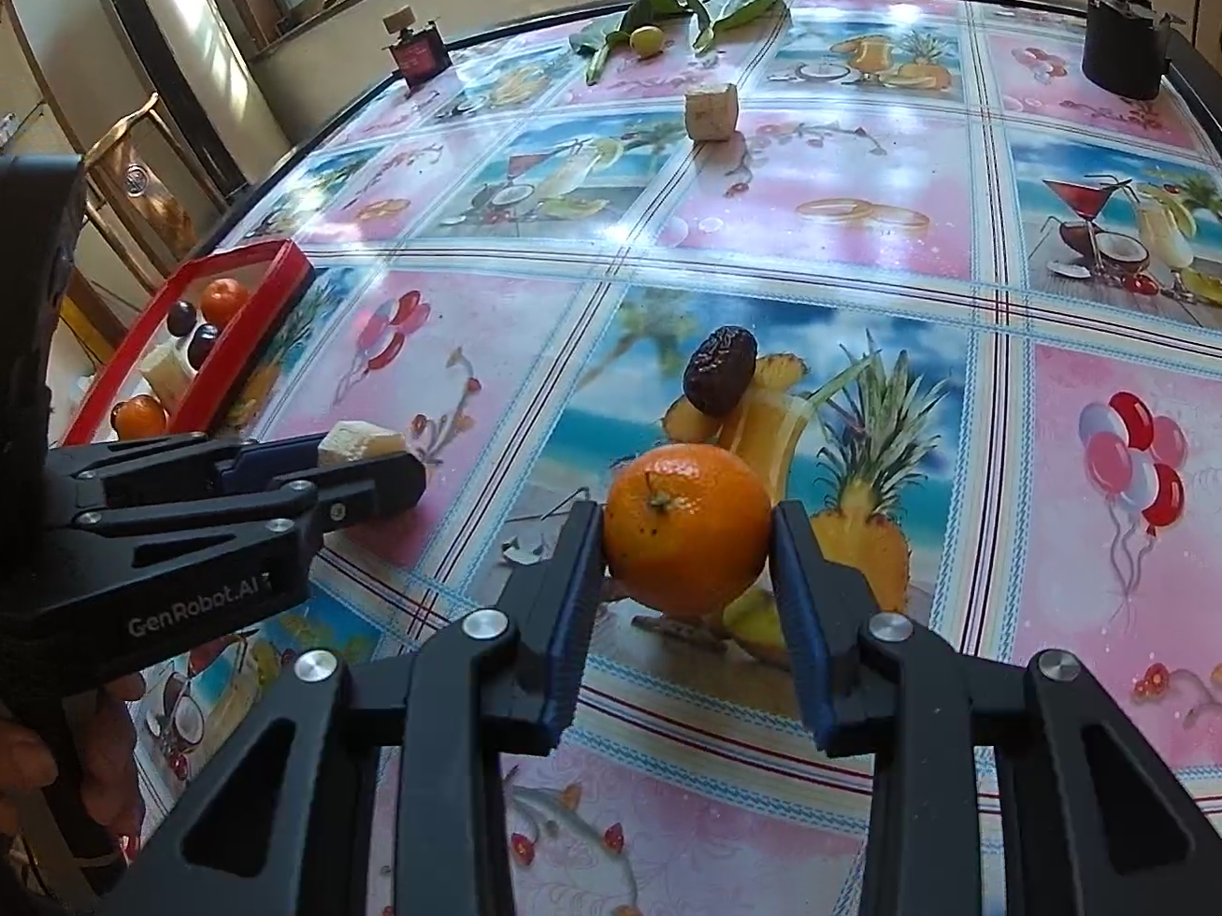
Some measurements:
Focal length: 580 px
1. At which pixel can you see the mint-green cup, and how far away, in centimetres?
I don't see any mint-green cup in this image.
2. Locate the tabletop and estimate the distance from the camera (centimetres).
x=1157, y=554, 10.8 centimeters
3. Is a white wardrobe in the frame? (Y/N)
N
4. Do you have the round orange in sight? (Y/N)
Y
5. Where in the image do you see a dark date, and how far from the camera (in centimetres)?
x=720, y=367, 16.0 centimeters
